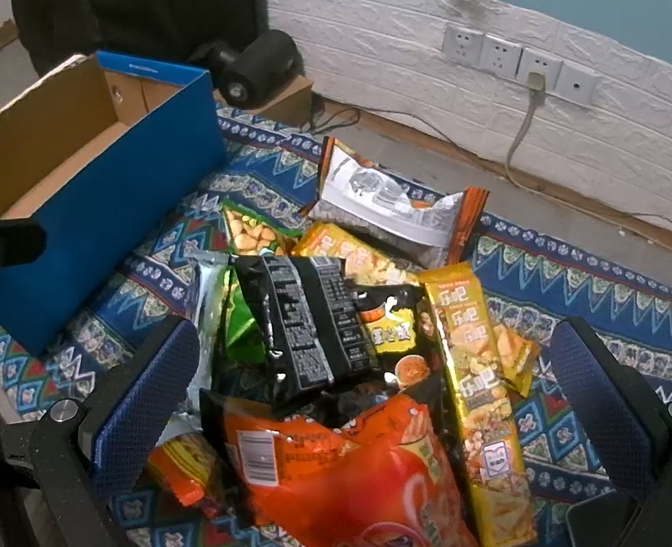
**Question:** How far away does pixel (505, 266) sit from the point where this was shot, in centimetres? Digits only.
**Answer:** 36.3

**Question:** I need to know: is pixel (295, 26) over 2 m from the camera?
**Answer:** no

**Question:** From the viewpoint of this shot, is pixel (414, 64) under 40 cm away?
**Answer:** no

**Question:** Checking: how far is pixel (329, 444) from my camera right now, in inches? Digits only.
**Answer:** 8.7

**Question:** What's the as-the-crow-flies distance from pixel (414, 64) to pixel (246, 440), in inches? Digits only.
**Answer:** 34.8

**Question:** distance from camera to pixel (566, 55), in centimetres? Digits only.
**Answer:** 65.0

